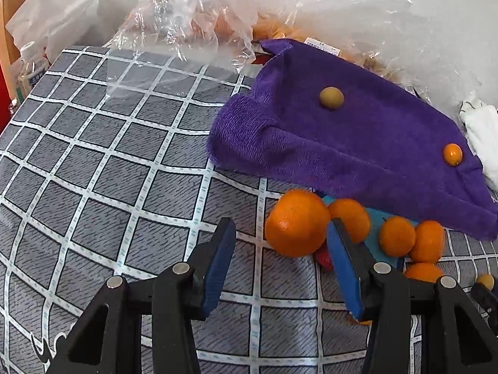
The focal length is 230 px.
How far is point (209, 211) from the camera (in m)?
0.141
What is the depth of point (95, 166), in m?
0.133
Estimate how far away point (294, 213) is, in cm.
12.7
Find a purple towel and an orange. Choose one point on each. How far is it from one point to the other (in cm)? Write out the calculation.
Purple towel: pixel (376, 151), depth ≈ 24.1 cm
Orange: pixel (298, 219), depth ≈ 12.6 cm
Offset across the image ≈ 10.5 cm
Depth offset = 24.1 − 12.6 = 11.5 cm
Straight-line distance = √(offset across the image² + depth offset²) = √(10.5² + 11.5²) = 15.6 cm
